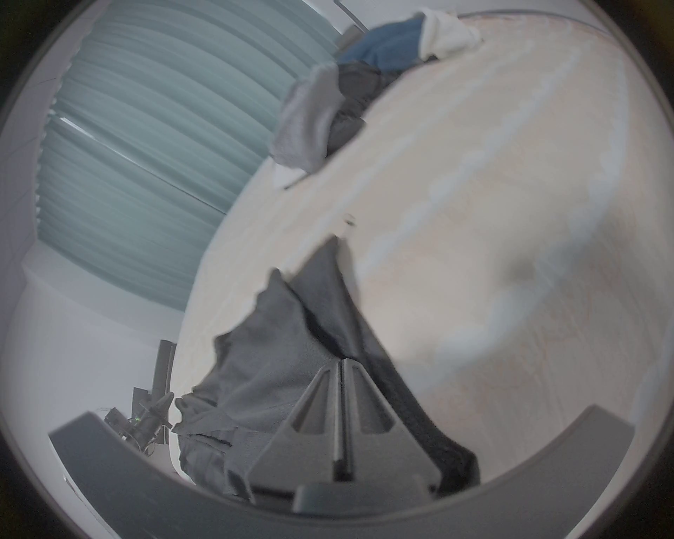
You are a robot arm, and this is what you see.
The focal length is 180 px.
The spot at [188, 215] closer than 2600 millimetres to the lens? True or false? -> true
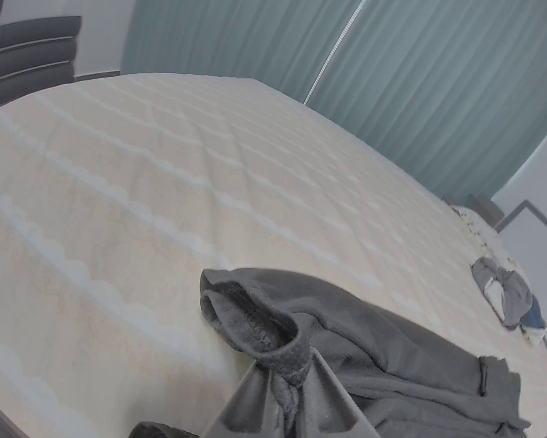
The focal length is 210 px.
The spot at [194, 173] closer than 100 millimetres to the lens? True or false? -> false
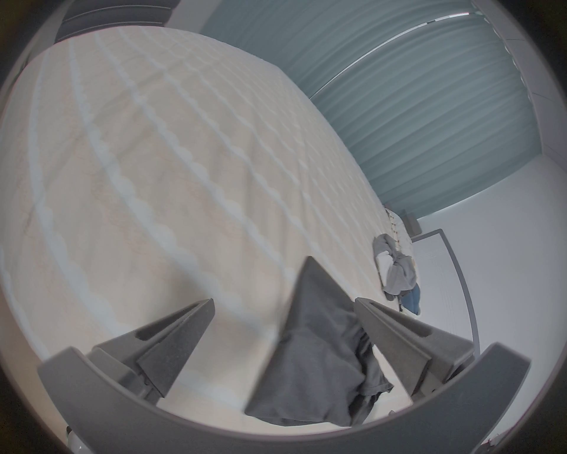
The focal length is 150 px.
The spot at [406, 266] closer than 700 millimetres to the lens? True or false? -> true
